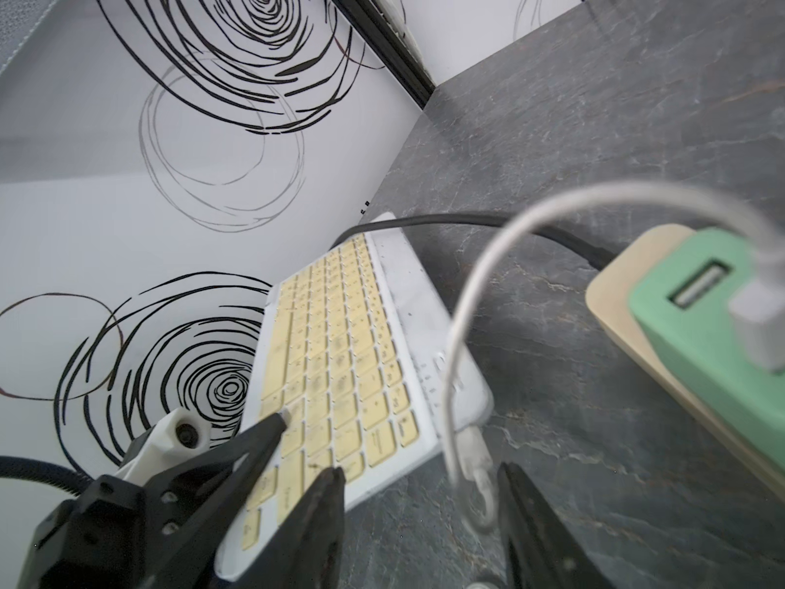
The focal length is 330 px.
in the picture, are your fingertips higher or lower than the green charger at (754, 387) Lower
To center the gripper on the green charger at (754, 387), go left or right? Right
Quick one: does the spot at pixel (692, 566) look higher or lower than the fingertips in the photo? Lower
